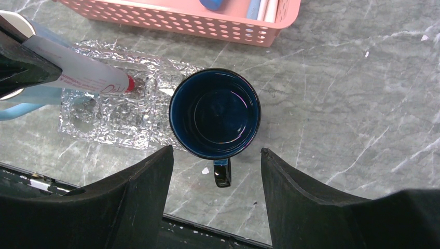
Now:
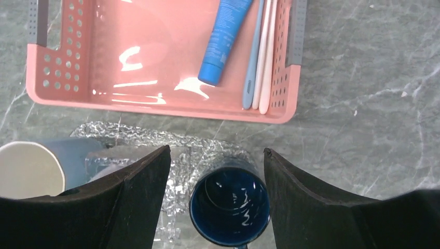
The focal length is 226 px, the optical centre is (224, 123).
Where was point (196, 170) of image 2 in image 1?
hidden
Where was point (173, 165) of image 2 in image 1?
[163, 92]
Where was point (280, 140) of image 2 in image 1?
[280, 76]
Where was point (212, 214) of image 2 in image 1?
[198, 140]
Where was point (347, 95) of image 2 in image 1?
[359, 34]
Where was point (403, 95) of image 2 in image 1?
[423, 38]
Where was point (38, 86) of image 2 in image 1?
out of view
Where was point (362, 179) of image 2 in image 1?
[370, 128]
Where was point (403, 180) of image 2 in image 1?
[417, 134]
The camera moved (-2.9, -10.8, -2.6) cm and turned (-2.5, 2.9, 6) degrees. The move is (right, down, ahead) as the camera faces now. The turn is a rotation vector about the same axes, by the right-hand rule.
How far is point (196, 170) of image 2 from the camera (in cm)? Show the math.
Same point in image 1: hidden, so can't triangulate
Estimated depth ≈ 33.0 cm
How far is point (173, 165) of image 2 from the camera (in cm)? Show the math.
Same point in image 1: (163, 92)
Lens distortion: small
Corrected for the turn = (163, 92) rotated by (2.5, -2.9, -6) degrees = (147, 89)
Parallax in y = 89 - 165 = -76 px
Pixels from centre = 89 - 123 = -34 px
Depth = (focal length · move down - pixels from centre · move ahead) / parallax = (226 · (-10.8) - (-34) · (-2.6)) / (-76) = (-2440.8 - 88.4) / (-76) = -2529.2 / (-76) = 33.3 cm
